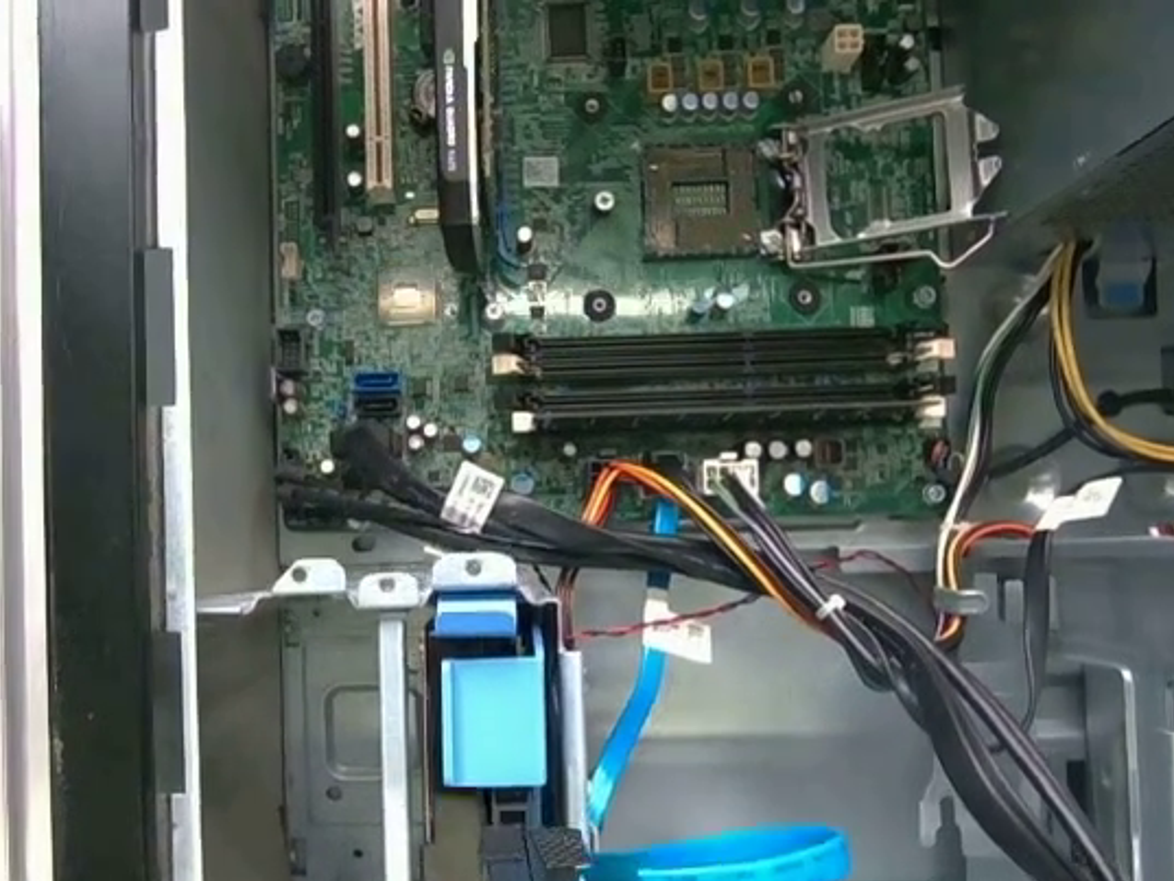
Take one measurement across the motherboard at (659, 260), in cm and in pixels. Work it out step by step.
Physical size ≈ 24.0 cm
Edges: (278, 260), (938, 260)
Size in pixels = 938 - 278 = 660 px
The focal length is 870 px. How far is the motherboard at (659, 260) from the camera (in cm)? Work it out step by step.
Distance from the camera = focal length * physical size / size in pixels = 870 * 24.0 / 660 = 31.6 cm
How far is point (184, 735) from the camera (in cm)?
16.9
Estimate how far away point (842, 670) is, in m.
0.329
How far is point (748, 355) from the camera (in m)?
0.307
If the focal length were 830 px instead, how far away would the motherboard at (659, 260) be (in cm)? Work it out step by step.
Distance from the camera = focal length * physical size / size in pixels = 830 * 24.0 / 660 = 30.2 cm
